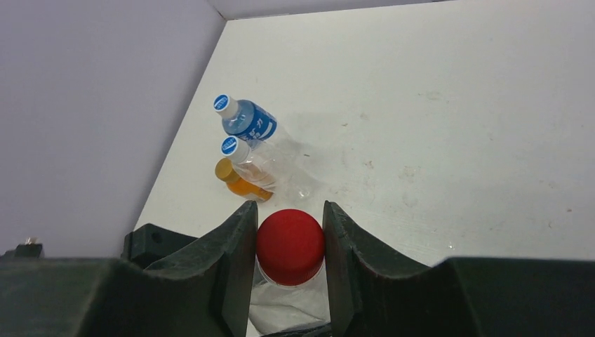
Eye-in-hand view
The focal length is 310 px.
1. Assuming identical actual sizes, which would cover fewer pixels: the red cap at pixel [290, 236] or the blue-and-white bottle cap at pixel [226, 107]?
The blue-and-white bottle cap
2. If this scene were split into depth-ordered layers for compositing, would the layer for the red cap at pixel [290, 236] sit below the layer for the blue-and-white bottle cap at pixel [226, 107]?
No
